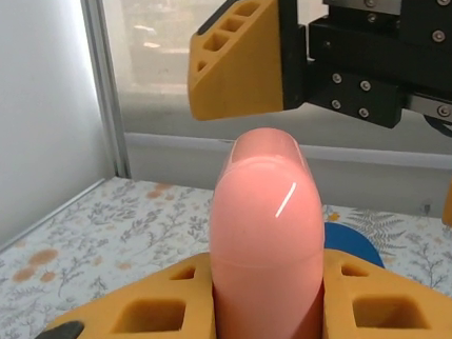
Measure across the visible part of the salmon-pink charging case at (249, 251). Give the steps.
Physical size ≈ 2.0 cm
Endpoints: (210, 251), (322, 251)
Size in the image = 322 - 210 = 112 px
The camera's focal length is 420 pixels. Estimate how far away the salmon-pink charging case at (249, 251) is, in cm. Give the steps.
Distance from the camera = focal length × physical size / size in the image = 420 × 2.0 / 112 = 7.5 cm
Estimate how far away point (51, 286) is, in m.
0.567
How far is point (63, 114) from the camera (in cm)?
82.1
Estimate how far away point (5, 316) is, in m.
0.518
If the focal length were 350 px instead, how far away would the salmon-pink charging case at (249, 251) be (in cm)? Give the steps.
Distance from the camera = focal length × physical size / size in the image = 350 × 2.0 / 112 = 6.2 cm
